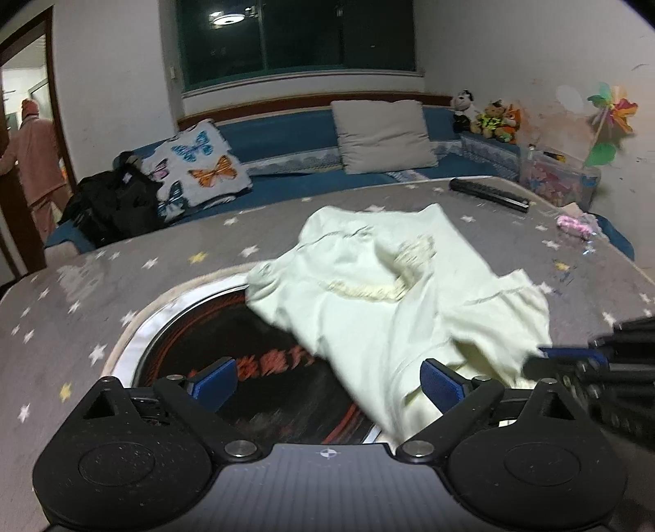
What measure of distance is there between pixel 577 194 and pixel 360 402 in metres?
1.48

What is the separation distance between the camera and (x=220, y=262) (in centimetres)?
36.8

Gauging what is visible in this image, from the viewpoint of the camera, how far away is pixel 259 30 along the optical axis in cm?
175.3

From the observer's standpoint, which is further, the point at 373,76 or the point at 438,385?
the point at 373,76

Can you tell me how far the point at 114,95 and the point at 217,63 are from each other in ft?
3.17

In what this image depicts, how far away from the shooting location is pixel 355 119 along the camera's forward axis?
1547 mm

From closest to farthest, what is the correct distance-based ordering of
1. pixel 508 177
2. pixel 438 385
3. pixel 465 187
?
pixel 438 385 → pixel 465 187 → pixel 508 177

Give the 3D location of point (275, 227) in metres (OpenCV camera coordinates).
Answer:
(-0.079, -0.083, 0.433)

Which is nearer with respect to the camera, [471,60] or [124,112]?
[124,112]

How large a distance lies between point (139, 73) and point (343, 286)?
1.94 m

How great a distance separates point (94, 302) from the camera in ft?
1.05

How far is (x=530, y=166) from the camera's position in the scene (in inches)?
48.41

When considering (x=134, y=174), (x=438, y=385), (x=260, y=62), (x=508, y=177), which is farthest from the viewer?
(x=260, y=62)

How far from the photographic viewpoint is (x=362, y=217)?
0.42 metres

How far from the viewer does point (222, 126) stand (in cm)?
146.3

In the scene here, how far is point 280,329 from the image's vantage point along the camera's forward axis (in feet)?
0.91

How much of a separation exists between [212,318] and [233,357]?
60 mm

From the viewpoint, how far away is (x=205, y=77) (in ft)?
6.15

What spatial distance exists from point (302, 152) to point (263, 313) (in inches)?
63.08

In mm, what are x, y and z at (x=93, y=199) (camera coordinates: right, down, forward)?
(-1115, -406, 1072)

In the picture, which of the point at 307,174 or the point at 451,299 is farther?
the point at 307,174

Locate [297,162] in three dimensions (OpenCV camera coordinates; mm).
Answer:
(-191, -718, 1672)

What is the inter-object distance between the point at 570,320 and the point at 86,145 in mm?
2287
